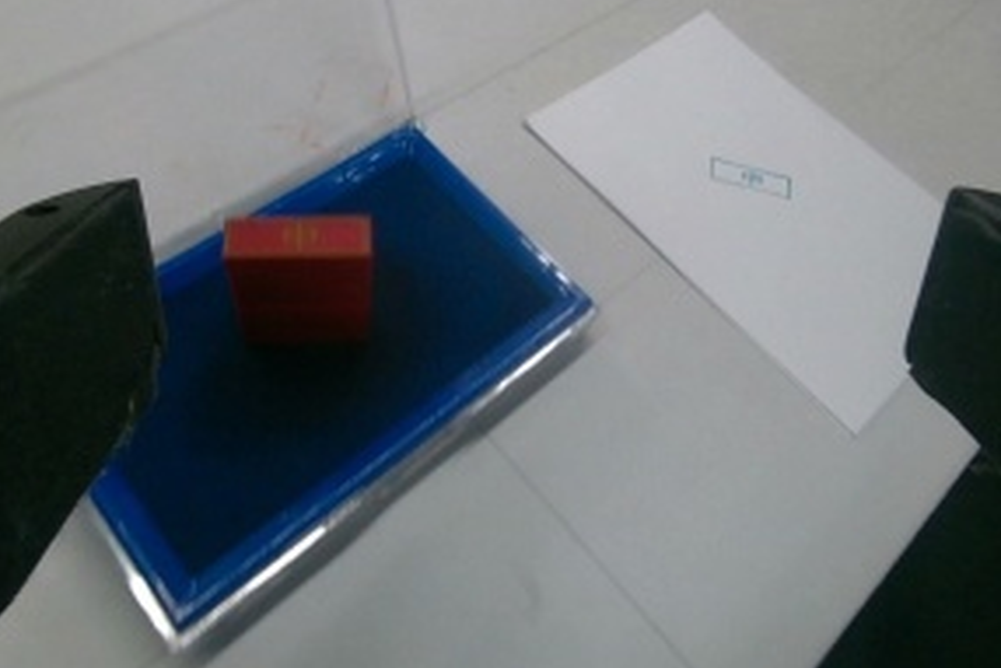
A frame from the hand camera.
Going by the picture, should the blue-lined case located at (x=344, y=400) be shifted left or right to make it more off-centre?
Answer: Left.
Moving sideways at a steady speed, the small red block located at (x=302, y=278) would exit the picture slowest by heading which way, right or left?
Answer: Right.
